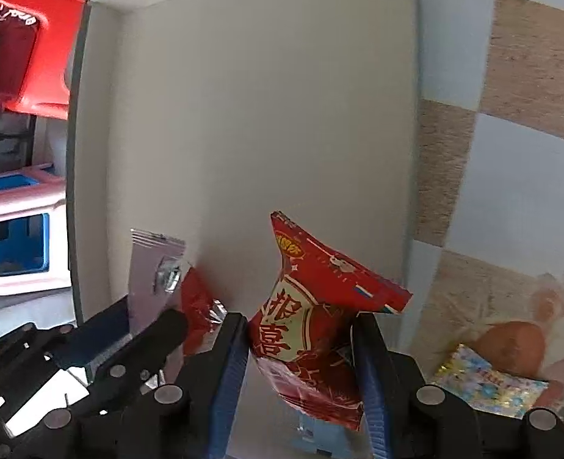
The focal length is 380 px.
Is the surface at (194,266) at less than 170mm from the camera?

No

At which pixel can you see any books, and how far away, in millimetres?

I can't see the books here.

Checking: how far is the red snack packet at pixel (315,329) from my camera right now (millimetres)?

Its depth is about 111mm.

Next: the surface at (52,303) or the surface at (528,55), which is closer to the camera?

Closer: the surface at (528,55)

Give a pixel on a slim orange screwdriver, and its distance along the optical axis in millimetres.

I don't see a slim orange screwdriver.

